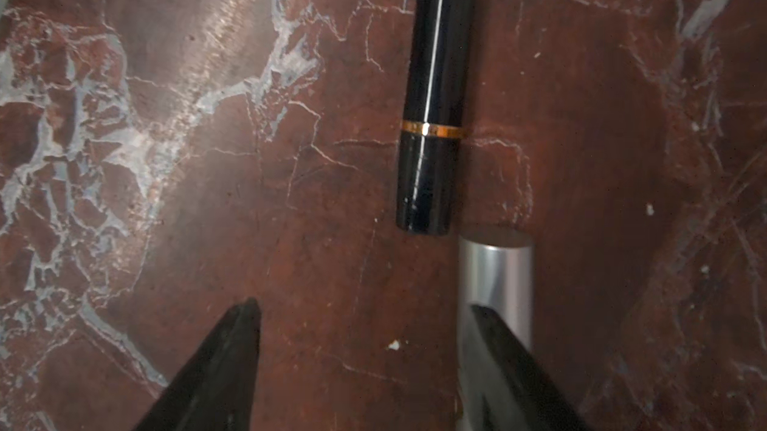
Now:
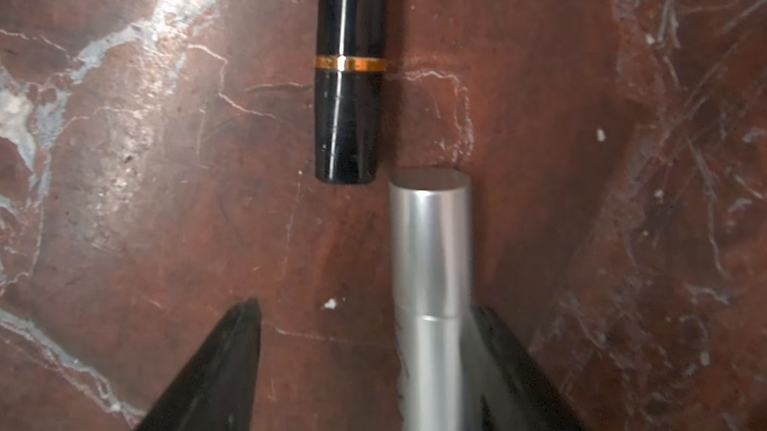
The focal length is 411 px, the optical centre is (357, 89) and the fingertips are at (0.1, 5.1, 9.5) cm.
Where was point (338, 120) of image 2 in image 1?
[419, 177]
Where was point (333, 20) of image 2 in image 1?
[421, 92]
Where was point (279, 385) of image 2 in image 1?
[342, 420]
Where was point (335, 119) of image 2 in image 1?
[417, 176]
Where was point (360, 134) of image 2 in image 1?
[437, 191]
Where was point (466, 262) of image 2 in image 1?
[527, 317]
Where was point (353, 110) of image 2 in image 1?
[433, 170]
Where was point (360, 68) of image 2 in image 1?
[441, 134]
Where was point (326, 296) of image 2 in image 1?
[391, 338]
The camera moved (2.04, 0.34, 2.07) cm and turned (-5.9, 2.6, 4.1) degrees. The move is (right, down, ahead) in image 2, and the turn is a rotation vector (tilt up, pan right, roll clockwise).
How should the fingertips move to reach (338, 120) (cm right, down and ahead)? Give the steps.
Match in image 1: (419, 177)
Lens distortion: small
Without the rotation = (419, 177) rotated by (5.9, -2.6, -4.1) degrees = (404, 129)
Shift in x = 404 - 338 = 66 px
Pixels from centre = 404 - 357 = 47 px
Depth = (focal length * move right - pixels from centre * move ahead) / shift = (411 * 2.04 - 47 * 2.07) / 66 = (838.44 - 97.29) / 66 = 741.15 / 66 = 11.2 cm
Right of the camera = (x - centre x) * depth / focal length = (338 - 357) * 11.2 / 411 = -0.5 cm
Down from the camera = (y - centre y) * depth / focal length = (120 - 89) * 11.2 / 411 = 0.8 cm
From the fingertips = (right, down, depth) - fingertips = (-0.5, 0.8, 11.2) - (0.1, 5.1, 9.5) = (-0.6, -4.3, 1.7) cm
Between the fingers? no
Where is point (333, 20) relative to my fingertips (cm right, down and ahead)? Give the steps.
Match in image 1: (421, 92)
Lens distortion: small
Without the rotation = (421, 92) rotated by (5.9, -2.6, -4.1) degrees = (401, 46)
Shift in x = 401 - 333 = 68 px
Pixels from centre = 401 - 357 = 44 px
Depth = (focal length * move right - pixels from centre * move ahead) / shift = (411 * 2.04 - 44 * 2.07) / 68 = (838.44 - 91.08) / 68 = 747.36 / 68 = 11.0 cm
Right of the camera ~ -0.6 cm
Down from the camera ~ -1.7 cm
From the fingertips = (right, down, depth) - fingertips = (-0.6, -1.7, 11.0) - (0.1, 5.1, 9.5) = (-0.7, -6.8, 1.5) cm
Between the fingers? no
